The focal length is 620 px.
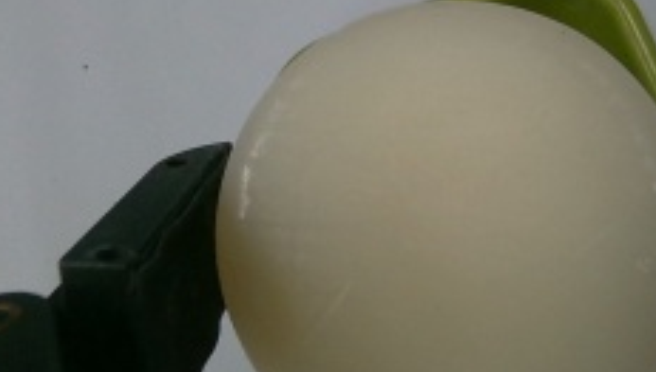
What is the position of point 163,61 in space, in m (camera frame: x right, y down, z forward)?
(-0.052, -0.040, 0.201)

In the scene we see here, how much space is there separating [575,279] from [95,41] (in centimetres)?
18.1

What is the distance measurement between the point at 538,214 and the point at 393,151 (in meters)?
0.019

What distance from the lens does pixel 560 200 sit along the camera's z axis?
72mm

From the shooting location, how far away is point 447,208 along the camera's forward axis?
73 millimetres

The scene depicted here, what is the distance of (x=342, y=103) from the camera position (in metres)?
0.078

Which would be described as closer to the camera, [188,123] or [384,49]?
[384,49]

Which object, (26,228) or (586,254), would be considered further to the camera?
(26,228)

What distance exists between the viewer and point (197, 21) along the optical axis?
20.0cm

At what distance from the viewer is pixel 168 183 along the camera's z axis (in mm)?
85

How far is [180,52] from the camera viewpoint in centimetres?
20.0

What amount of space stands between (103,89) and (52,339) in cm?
15.2

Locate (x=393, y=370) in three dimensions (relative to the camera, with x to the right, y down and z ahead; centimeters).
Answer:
(0.8, 2.2, 7.6)

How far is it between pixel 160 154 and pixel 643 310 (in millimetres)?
154

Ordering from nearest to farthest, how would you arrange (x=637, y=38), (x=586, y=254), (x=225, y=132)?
1. (x=586, y=254)
2. (x=637, y=38)
3. (x=225, y=132)

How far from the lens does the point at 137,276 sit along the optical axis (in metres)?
0.068

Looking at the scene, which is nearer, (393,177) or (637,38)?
(393,177)

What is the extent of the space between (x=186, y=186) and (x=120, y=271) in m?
0.019

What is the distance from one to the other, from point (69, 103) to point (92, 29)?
26 millimetres

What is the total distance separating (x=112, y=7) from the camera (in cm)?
20.8

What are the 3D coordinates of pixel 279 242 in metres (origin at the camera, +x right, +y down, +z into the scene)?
(-0.006, 0.007, 0.078)

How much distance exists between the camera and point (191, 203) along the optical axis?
81mm

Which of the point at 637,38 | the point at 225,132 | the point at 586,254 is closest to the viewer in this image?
the point at 586,254
